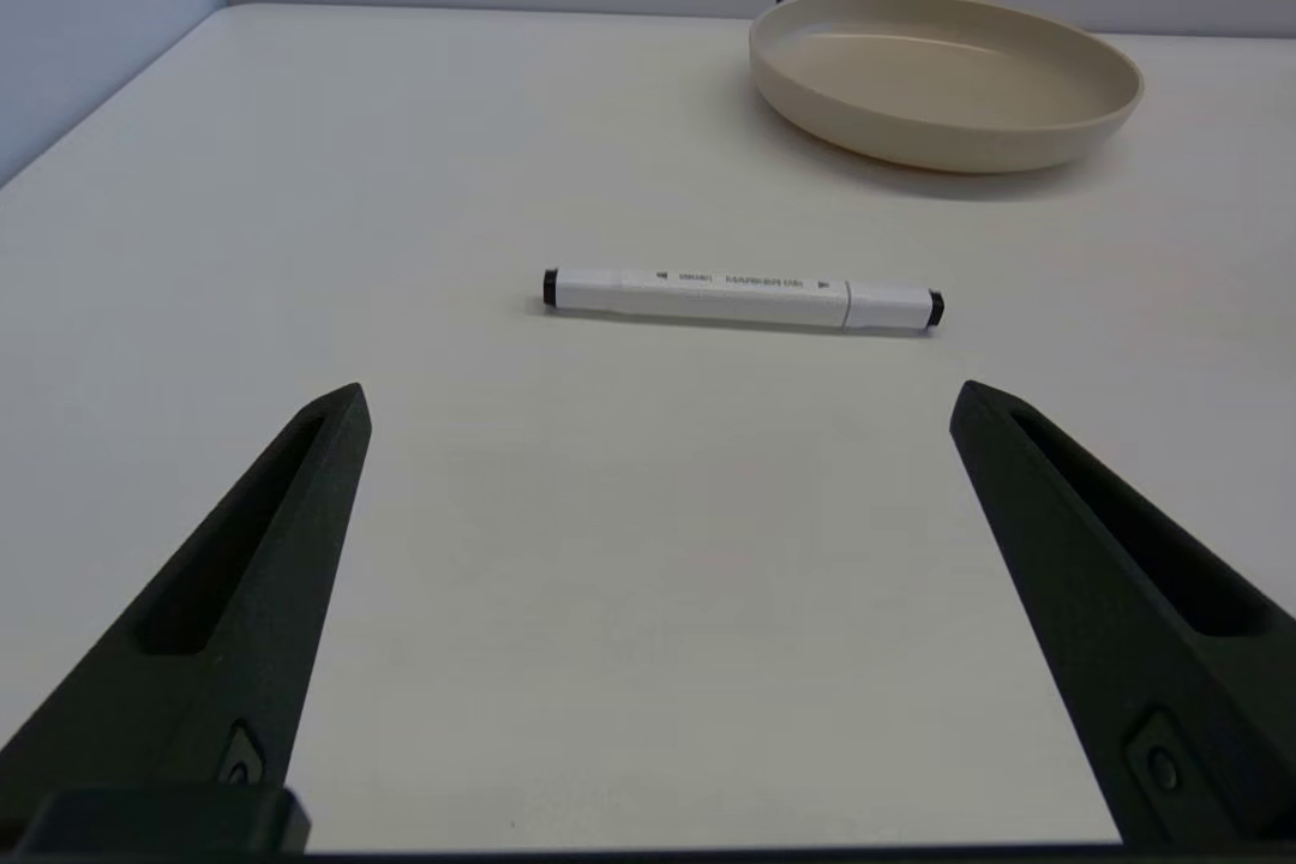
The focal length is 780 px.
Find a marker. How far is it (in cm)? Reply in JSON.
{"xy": [838, 304], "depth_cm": 29.0}
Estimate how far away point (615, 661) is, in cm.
19.8
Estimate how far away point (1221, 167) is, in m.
0.412
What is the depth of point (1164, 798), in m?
0.075
